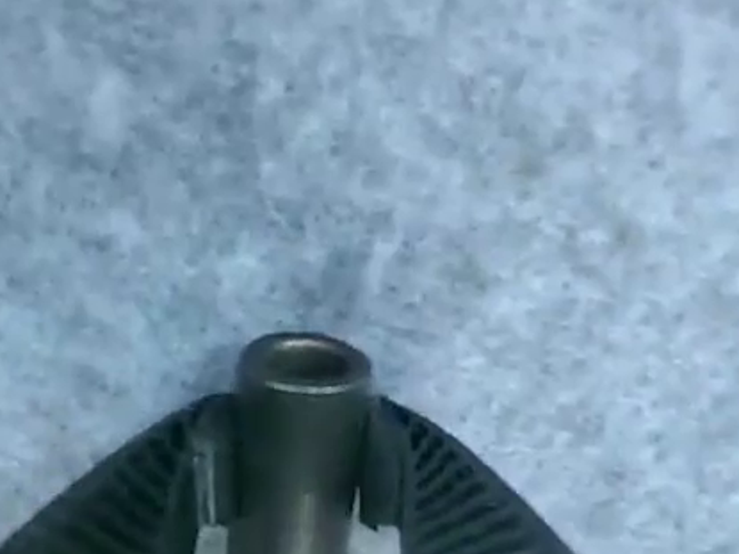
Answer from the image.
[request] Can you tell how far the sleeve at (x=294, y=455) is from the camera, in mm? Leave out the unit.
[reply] 103
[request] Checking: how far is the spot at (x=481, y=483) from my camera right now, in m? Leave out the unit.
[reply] 0.099
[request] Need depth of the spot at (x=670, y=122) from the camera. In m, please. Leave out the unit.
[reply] 0.099
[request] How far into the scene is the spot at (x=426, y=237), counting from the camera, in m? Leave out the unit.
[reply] 0.103
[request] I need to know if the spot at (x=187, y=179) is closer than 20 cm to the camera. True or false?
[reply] true
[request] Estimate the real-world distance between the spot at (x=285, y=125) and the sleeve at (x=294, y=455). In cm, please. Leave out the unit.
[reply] 4.1
